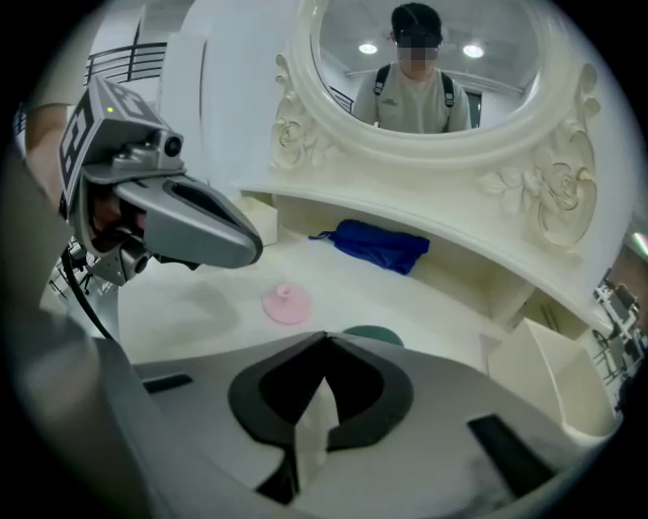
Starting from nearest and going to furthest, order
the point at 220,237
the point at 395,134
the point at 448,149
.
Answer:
the point at 220,237
the point at 448,149
the point at 395,134

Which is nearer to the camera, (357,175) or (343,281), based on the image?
(343,281)

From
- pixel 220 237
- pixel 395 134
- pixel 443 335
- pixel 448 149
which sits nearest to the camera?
pixel 220 237

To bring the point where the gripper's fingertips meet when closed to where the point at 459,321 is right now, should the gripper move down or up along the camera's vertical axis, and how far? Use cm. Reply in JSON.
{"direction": "down", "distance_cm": 2.2}

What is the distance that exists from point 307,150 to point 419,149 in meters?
0.229

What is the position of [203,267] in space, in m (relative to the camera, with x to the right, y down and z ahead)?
(-0.180, 0.017, 0.193)

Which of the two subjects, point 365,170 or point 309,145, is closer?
point 365,170

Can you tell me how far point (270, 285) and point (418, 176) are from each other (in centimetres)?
26.3

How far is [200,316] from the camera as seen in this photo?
12.9 centimetres

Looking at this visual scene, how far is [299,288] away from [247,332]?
7.4 cm

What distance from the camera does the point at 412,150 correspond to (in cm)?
17.7

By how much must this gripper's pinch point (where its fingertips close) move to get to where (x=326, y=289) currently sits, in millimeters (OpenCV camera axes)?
(10, -14, 70)

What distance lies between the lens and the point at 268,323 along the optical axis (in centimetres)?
13.5

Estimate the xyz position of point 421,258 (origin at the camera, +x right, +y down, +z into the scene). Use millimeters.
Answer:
(158, 5, 221)

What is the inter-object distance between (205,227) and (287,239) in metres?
0.196

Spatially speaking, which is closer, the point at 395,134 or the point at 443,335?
the point at 443,335

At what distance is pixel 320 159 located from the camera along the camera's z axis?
291 mm

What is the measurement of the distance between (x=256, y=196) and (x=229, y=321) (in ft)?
0.830

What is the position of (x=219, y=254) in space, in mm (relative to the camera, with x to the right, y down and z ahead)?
(-65, -1, 84)

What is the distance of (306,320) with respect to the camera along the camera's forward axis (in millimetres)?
141

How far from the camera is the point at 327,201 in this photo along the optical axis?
19.1 cm

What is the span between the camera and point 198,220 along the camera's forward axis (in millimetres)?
74

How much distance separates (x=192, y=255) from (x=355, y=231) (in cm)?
21.9

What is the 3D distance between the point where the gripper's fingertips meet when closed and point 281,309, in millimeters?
53

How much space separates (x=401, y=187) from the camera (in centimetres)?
22.2

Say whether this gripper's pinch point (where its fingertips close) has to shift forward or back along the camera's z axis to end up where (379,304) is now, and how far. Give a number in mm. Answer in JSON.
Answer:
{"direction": "forward", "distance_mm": 53}

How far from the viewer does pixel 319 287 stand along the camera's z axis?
0.179 m
